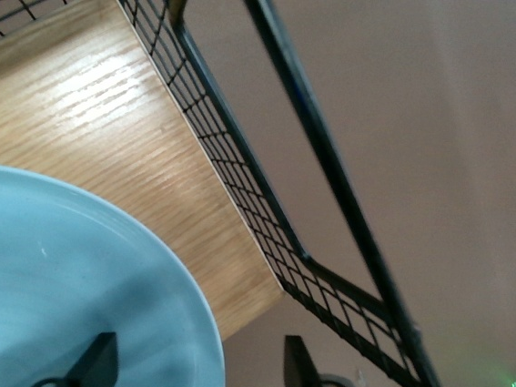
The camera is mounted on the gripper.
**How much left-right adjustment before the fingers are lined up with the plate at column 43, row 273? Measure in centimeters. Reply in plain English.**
The lateral move that lines the hand up with the plate at column 43, row 273 is 5.8cm left.

